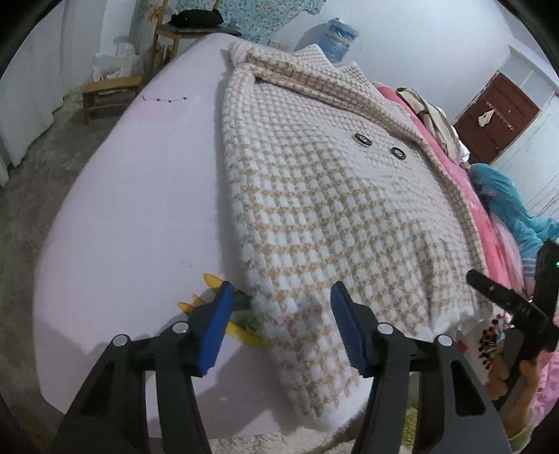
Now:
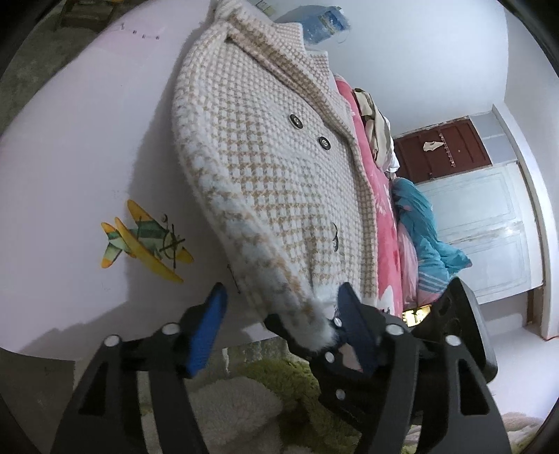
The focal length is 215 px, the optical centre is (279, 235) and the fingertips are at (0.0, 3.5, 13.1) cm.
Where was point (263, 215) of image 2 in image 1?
[367, 253]
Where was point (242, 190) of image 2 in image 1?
[337, 230]
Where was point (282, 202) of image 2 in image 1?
[386, 228]
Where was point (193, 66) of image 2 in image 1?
[234, 113]
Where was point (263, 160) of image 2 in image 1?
[351, 187]
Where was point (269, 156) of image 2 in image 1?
[356, 181]
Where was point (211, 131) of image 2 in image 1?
[281, 175]
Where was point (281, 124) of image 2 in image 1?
[350, 145]
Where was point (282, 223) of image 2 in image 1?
[391, 255]
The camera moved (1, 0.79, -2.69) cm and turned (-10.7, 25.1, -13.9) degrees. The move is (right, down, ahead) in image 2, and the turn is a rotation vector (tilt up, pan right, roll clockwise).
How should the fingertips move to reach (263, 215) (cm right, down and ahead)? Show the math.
Match in image 1: (367, 253)
Lens distortion: small
Without the rotation = (367, 253) rotated by (10.7, -25.1, 13.9) degrees = (267, 221)
Parallax in y = 221 - 215 = 6 px, too small to triangulate
Estimated depth ≈ 19.2 cm
Right of the camera = (x - centre x) * depth / focal length = (263 - 279) * 19.2 / 215 = -1.4 cm
Down from the camera = (y - centre y) * depth / focal length = (215 - 235) * 19.2 / 215 = -1.8 cm
From the fingertips = (right, down, depth) - fingertips = (-1.4, -1.8, 19.2) - (0.0, 3.5, 13.1) = (-1.4, -5.3, 6.1) cm
Between the fingers? no
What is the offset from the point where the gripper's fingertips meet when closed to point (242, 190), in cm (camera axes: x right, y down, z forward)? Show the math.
Match in image 1: (337, 230)
Lens distortion: small
Without the rotation = (337, 230) rotated by (10.7, -25.1, 13.9) degrees = (246, 192)
Parallax in x = 246 - 242 = 4 px, too small to triangulate
Estimated depth ≈ 18.2 cm
Right of the camera ≈ -3.2 cm
Down from the camera ≈ -4.0 cm
From the fingertips = (right, down, depth) - fingertips = (-3.2, -4.0, 18.2) - (0.0, 3.5, 13.1) = (-3.2, -7.5, 5.1) cm
Between the fingers? no
